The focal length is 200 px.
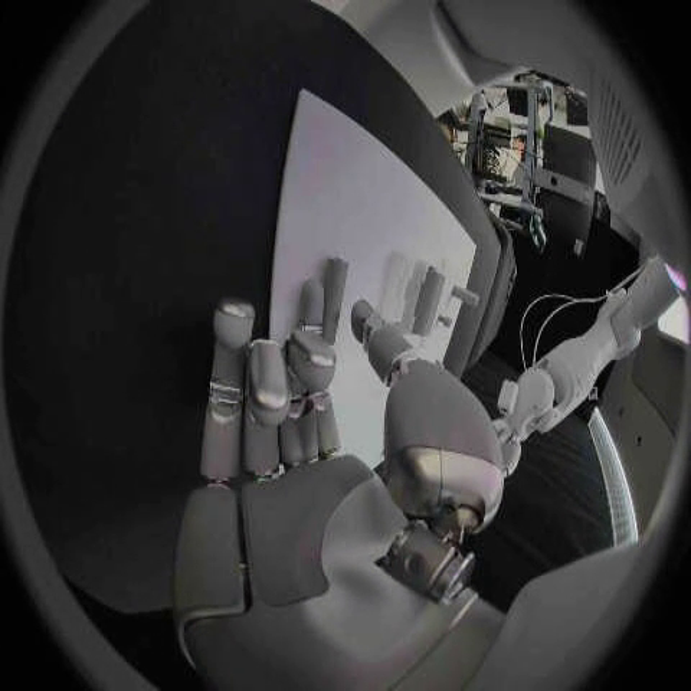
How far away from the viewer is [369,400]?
22.5 cm

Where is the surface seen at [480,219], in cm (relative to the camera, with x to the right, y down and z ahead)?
(26.7, -18.8, 28.1)

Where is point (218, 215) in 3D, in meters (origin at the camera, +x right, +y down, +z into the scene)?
(-0.063, -0.053, 0.080)

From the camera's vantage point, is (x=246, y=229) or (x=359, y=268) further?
(x=359, y=268)

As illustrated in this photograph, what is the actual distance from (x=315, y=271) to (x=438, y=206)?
159mm

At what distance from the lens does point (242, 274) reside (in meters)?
0.100

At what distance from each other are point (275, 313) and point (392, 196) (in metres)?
0.117

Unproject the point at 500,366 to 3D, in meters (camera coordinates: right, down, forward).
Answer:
(2.559, 0.301, 2.445)

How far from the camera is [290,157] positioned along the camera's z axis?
85 mm

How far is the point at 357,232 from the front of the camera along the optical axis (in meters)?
0.130

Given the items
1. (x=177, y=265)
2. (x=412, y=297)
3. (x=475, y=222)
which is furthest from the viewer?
(x=475, y=222)

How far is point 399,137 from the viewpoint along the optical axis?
0.119 m

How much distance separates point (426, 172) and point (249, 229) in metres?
0.172

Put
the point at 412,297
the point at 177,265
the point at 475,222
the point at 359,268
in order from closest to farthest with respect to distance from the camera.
1. the point at 177,265
2. the point at 359,268
3. the point at 412,297
4. the point at 475,222

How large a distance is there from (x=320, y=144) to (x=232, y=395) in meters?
0.121

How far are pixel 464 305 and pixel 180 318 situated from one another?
46.1cm

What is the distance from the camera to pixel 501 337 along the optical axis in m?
2.612

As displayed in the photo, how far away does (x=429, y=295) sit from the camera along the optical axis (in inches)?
7.13

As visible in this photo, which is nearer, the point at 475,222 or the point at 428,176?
the point at 428,176

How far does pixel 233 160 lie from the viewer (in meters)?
0.073

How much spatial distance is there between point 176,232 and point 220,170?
1.33 inches

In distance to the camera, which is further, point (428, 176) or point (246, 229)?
point (428, 176)

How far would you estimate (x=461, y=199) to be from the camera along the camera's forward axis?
212mm
